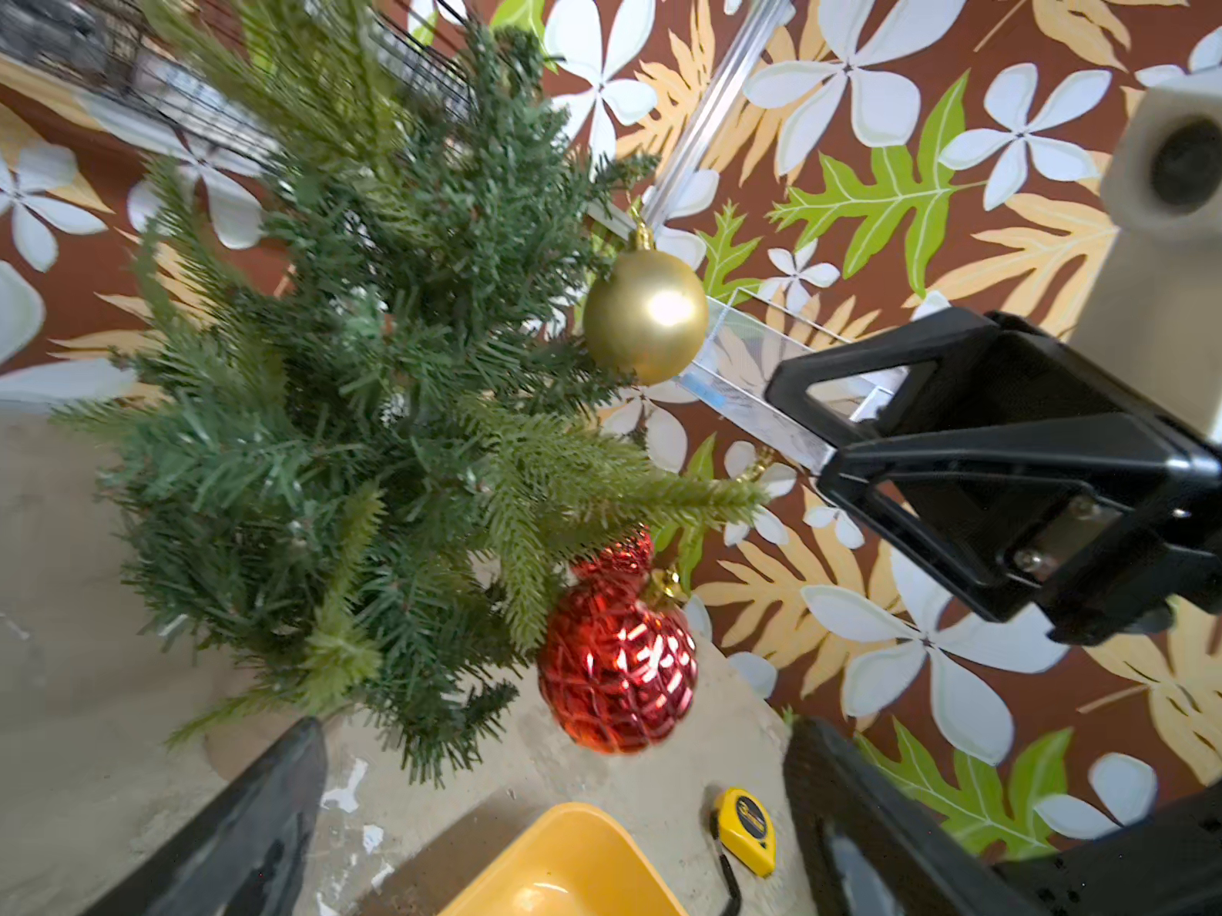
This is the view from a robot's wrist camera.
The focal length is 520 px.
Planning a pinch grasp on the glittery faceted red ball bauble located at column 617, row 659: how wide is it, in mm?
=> around 57 millimetres
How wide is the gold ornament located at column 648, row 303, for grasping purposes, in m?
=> around 0.052 metres
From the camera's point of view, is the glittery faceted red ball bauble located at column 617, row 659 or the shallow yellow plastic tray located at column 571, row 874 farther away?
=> the shallow yellow plastic tray
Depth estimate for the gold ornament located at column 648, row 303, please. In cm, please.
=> around 22.0 centimetres
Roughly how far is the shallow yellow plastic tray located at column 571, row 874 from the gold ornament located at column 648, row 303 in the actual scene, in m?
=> around 0.357 metres
